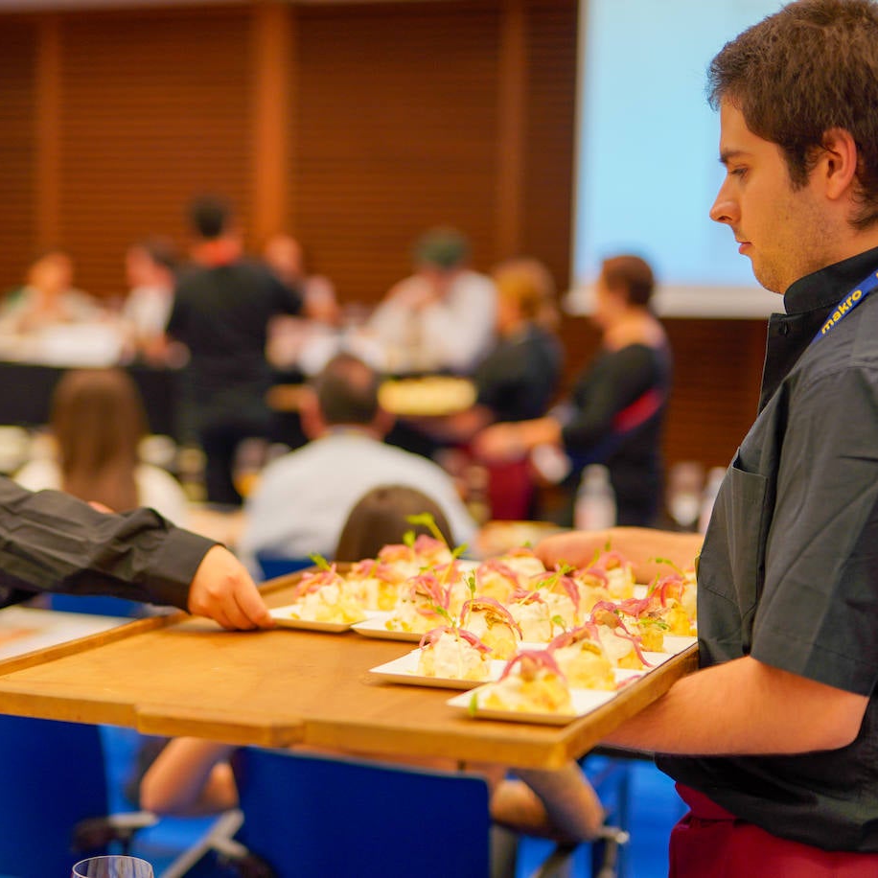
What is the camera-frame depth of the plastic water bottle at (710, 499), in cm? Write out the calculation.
Edges: (720, 466), (699, 533)
Real span across the view: about 22.7 cm
Span in the image = sqrt((720 - 699)^2 + (533 - 466)^2) = 70 px
Focal length: about 1310 px
Depth = focal length * real span / span in the image = 1310 * 22.7 / 70 = 424.8 cm
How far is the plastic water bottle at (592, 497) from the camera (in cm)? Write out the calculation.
Edges: (595, 464), (594, 530)
Real span across the view: about 30.7 cm
Span in the image = sqrt((595 - 594)^2 + (530 - 464)^2) = 66 px
Depth = focal length * real span / span in the image = 1310 * 30.7 / 66 = 609.3 cm
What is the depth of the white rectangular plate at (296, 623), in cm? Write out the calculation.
Edges: (270, 611), (366, 620)
Real span across the view: about 12.2 cm
Span in the image = sqrt((366 - 270)^2 + (620 - 611)^2) = 96 px
Depth = focal length * real span / span in the image = 1310 * 12.2 / 96 = 166.5 cm
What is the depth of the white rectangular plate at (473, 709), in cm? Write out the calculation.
Edges: (448, 700), (599, 708)
Real span across the view: about 13.9 cm
Span in the image = sqrt((599 - 448)^2 + (708 - 700)^2) = 151 px
Depth = focal length * real span / span in the image = 1310 * 13.9 / 151 = 120.6 cm
